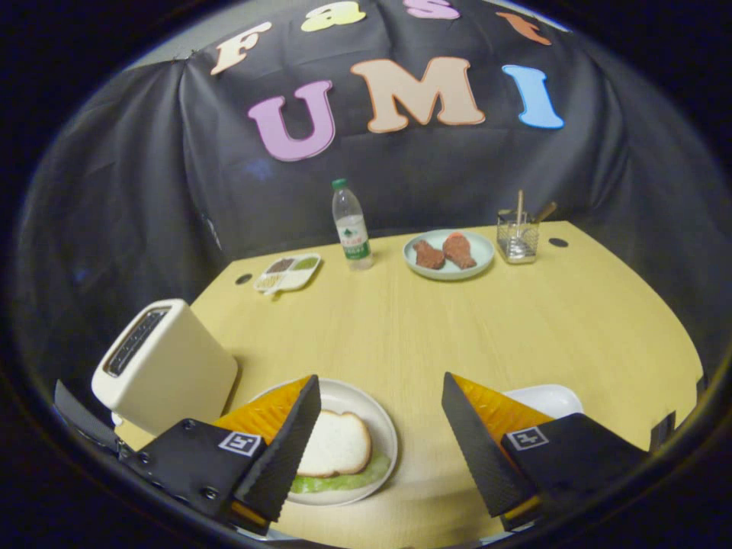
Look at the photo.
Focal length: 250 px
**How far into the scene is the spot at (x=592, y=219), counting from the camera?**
From where the picture was taken, the spot at (x=592, y=219) is about 65.6 centimeters away.

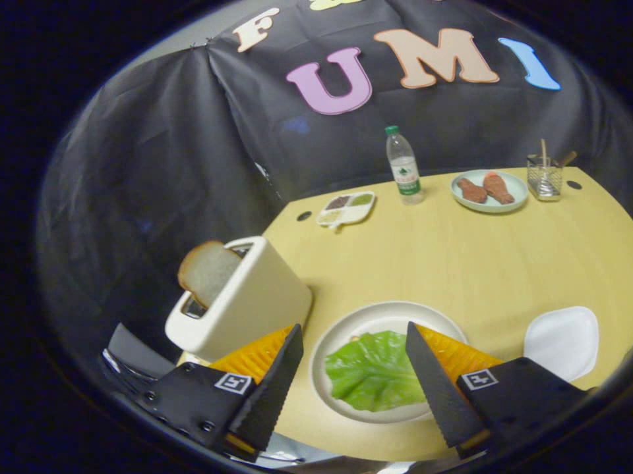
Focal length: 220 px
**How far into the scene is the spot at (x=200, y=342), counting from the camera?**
From where the picture was taken, the spot at (x=200, y=342) is about 18.5 centimeters away.

